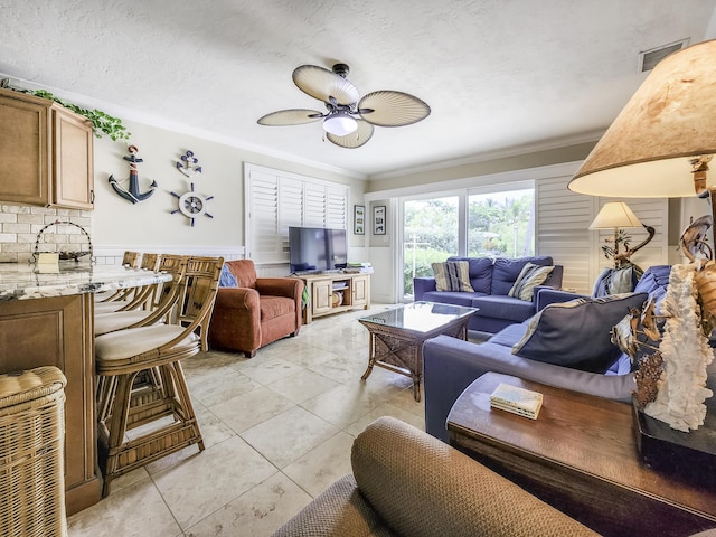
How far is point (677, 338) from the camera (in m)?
0.69
